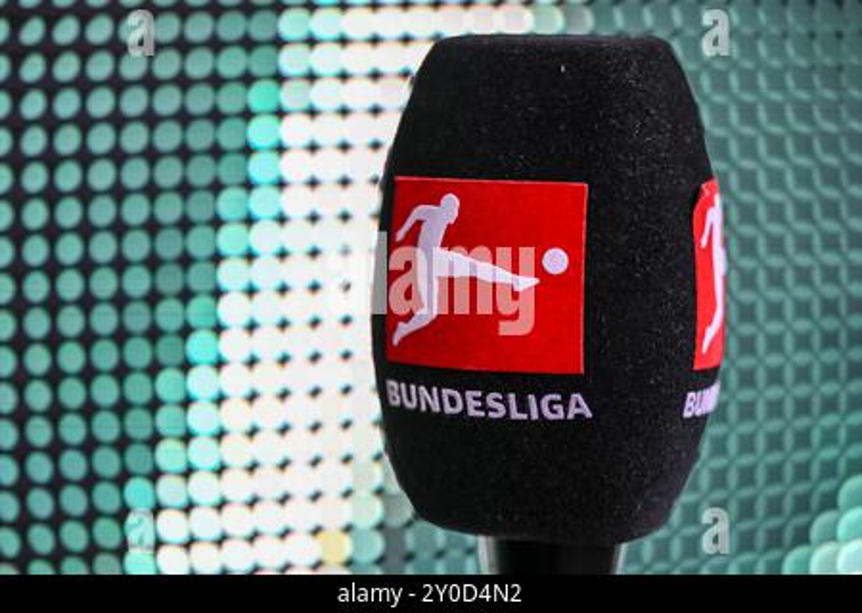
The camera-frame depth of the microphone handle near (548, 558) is 0.517 metres.
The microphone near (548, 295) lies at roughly 0.488 metres from the camera.
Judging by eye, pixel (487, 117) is 0.497 metres from the camera.
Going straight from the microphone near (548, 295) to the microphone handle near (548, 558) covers 0.071 metres.
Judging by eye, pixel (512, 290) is 0.488 metres from the camera.
